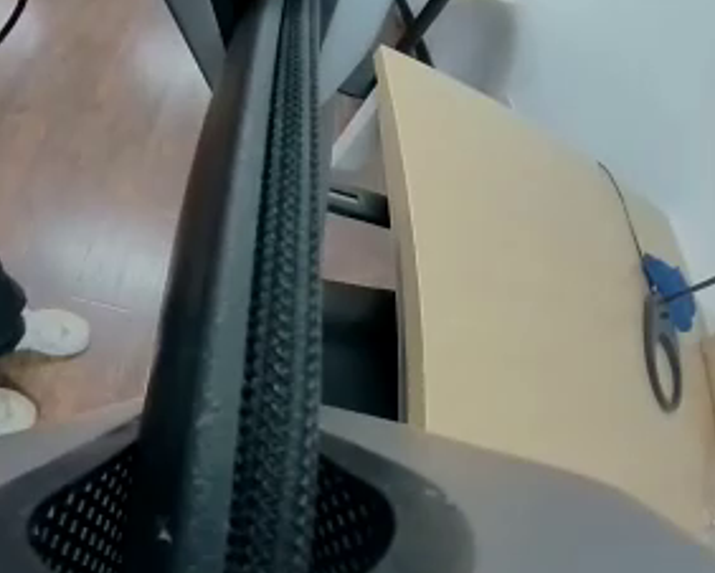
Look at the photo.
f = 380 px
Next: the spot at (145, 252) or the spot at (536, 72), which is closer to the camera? spot at (145, 252)
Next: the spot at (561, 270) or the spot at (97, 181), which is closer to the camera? spot at (561, 270)
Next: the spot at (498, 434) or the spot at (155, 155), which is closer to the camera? spot at (498, 434)
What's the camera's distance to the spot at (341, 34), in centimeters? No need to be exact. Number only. 11
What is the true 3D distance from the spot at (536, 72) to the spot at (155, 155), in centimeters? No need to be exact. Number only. 157
